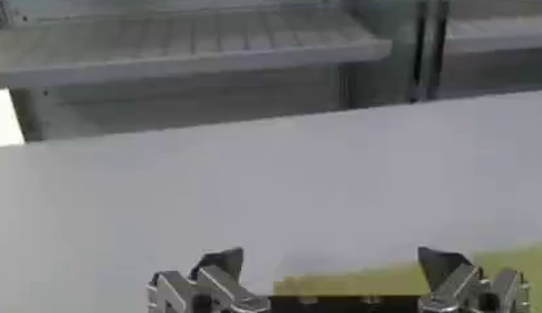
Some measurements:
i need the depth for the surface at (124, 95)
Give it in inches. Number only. 49.1
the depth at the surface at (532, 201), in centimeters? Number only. 30.9
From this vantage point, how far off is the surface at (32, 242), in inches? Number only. 12.0
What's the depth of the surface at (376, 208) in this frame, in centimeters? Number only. 31.4
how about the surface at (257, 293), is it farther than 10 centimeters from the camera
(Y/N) Y
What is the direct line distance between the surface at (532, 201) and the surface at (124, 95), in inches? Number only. 44.6
